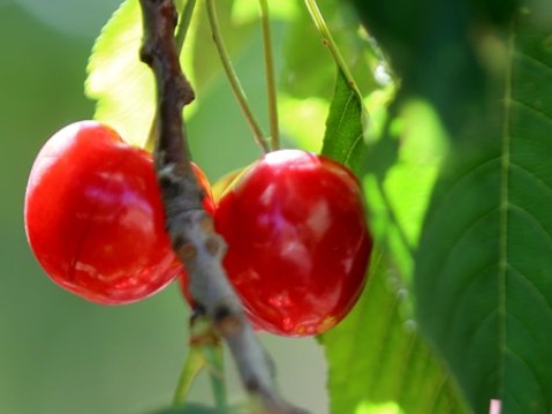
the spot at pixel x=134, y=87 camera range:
12 inches
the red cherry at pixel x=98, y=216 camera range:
10 inches
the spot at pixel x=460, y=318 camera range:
8 inches
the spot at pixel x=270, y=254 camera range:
9 inches
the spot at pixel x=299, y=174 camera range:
9 inches
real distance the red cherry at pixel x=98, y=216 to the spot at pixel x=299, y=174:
1 inch
